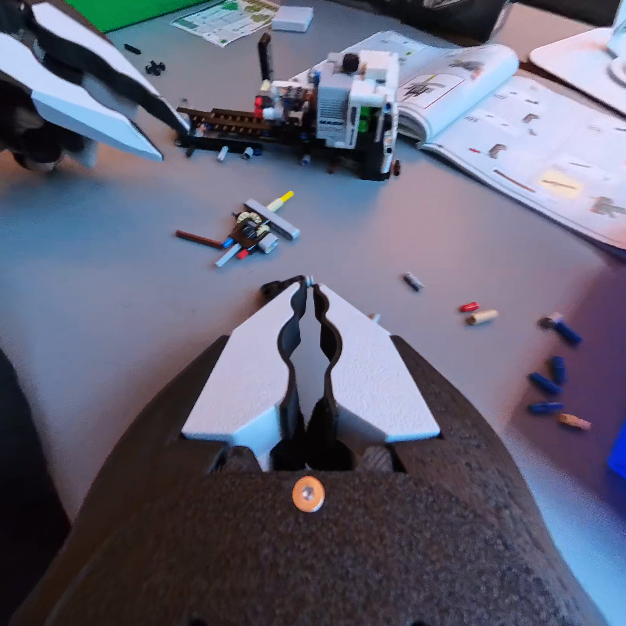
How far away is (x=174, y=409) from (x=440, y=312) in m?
0.172

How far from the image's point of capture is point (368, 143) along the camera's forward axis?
0.697 feet

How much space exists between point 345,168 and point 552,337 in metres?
0.212

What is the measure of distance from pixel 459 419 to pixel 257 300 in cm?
14.8

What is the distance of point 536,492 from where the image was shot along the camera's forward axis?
13.8 centimetres

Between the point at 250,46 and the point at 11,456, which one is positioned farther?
the point at 250,46

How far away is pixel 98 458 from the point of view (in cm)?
14.6

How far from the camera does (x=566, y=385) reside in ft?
0.528

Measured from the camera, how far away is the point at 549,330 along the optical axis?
0.176 meters

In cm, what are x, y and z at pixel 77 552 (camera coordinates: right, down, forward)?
(-4.1, 4.2, 4.6)

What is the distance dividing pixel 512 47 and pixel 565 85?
0.096 m

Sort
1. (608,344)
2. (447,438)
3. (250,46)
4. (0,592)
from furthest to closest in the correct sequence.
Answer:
(250,46), (608,344), (0,592), (447,438)

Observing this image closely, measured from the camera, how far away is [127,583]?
40mm

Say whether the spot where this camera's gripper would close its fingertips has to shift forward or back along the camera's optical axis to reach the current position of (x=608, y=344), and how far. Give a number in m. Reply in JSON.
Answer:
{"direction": "forward", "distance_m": 0.019}

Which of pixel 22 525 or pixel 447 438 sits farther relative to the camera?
pixel 22 525

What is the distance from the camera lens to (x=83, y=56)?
0.176 m

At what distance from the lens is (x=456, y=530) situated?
4.5 centimetres

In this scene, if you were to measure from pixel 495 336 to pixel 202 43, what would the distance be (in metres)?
0.500

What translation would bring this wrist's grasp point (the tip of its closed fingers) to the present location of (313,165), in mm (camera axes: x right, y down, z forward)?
(1, -125, 98)

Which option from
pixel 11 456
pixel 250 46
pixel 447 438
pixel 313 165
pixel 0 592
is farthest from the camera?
pixel 250 46

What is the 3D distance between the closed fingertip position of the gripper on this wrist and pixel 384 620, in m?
0.130

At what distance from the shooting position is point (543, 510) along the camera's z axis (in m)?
0.134

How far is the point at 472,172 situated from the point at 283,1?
0.444 meters

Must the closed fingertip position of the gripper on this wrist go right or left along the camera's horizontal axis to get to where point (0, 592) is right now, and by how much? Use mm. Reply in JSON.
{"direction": "left", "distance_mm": 143}

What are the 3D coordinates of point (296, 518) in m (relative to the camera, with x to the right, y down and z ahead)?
(-0.003, 0.036, 0.046)

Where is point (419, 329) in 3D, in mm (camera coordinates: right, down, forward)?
(72, 11, 178)
